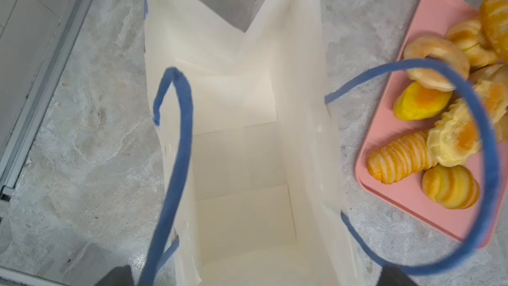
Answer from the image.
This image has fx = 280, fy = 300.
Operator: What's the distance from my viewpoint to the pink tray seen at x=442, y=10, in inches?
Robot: It's 20.7 inches away.
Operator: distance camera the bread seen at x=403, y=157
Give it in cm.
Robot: Roughly 45.5 centimeters from the viewpoint.
